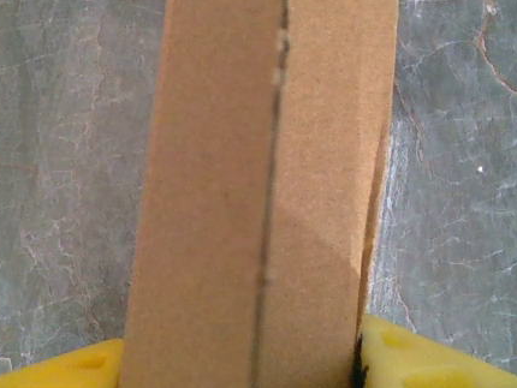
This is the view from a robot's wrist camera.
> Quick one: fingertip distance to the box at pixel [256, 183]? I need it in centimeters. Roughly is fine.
Roughly 4 cm
